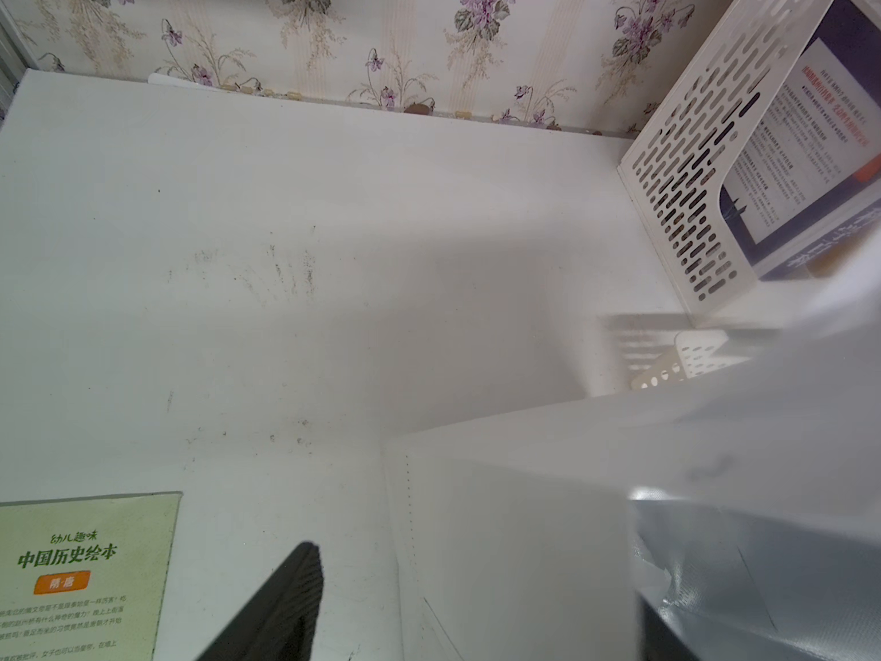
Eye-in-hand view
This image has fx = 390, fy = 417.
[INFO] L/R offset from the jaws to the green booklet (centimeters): 27 left
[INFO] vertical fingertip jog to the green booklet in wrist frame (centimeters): 16 down
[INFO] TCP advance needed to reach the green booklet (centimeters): 10
